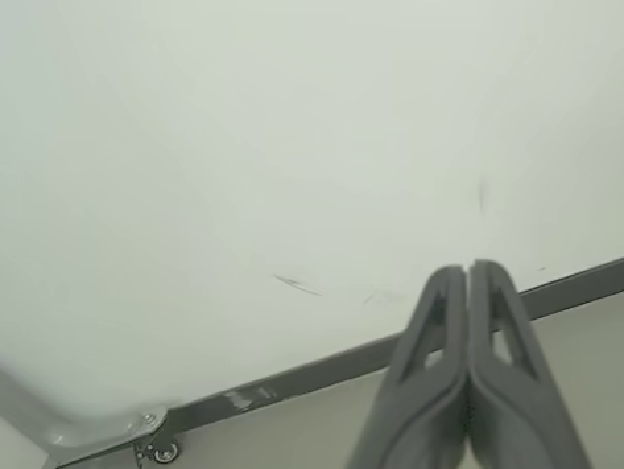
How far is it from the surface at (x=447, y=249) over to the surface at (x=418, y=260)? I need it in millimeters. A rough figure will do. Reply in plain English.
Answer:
Looks like 38 mm.
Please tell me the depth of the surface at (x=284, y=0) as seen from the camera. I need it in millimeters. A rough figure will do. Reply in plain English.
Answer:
Approximately 583 mm.
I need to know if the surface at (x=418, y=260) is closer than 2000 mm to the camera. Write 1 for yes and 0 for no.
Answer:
1
